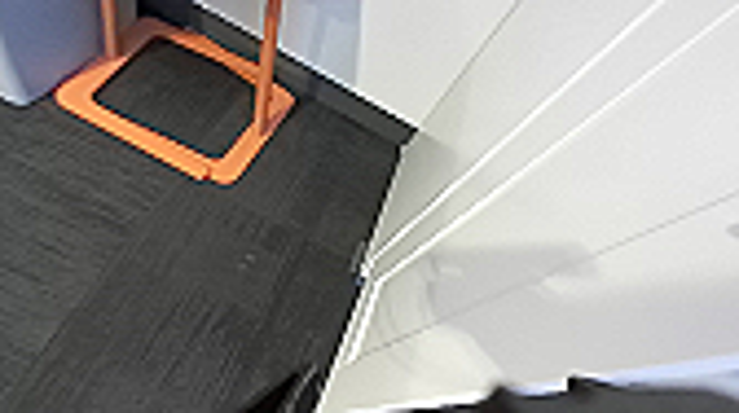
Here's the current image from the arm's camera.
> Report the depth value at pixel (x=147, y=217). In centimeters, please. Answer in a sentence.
The depth of pixel (x=147, y=217) is 91.7 cm.
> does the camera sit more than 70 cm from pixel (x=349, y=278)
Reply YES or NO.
YES
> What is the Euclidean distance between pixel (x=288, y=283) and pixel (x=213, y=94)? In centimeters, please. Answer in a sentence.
Going straight from pixel (x=288, y=283) to pixel (x=213, y=94) covers 59.8 cm.
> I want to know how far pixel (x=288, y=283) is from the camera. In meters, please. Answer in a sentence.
The distance between the lens and pixel (x=288, y=283) is 0.987 m.
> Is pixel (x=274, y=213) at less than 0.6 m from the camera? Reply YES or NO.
NO
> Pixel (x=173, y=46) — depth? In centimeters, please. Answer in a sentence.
From the lens, pixel (x=173, y=46) is about 115.4 cm away.
